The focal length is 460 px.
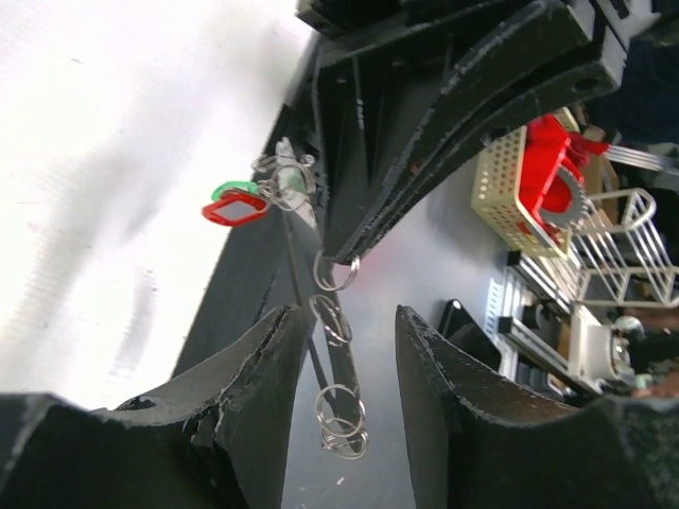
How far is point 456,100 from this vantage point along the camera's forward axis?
152mm

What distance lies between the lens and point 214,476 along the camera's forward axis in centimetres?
6.2

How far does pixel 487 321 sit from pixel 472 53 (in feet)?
2.312

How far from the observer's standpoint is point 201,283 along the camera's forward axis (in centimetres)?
40.8

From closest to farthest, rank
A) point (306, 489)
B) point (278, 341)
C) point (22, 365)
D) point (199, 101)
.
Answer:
point (278, 341)
point (22, 365)
point (199, 101)
point (306, 489)

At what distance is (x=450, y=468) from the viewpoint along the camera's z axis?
68 mm

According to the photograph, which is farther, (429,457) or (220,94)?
(220,94)

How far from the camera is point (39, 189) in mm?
329

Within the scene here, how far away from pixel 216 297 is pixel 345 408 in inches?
9.53

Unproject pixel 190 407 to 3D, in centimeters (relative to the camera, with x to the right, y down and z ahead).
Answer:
(-2.2, 2.3, 6.9)

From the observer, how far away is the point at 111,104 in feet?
1.221

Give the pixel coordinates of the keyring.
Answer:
[341, 415]

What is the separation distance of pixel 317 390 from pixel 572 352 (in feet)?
2.546

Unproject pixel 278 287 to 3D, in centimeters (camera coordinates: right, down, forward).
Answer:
(-6.2, 3.4, 46.8)

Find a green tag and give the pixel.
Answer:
(222, 191)

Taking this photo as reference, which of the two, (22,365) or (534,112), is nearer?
(534,112)

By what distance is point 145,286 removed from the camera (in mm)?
374

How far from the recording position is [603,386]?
3.424 ft

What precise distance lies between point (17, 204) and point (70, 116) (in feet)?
0.256
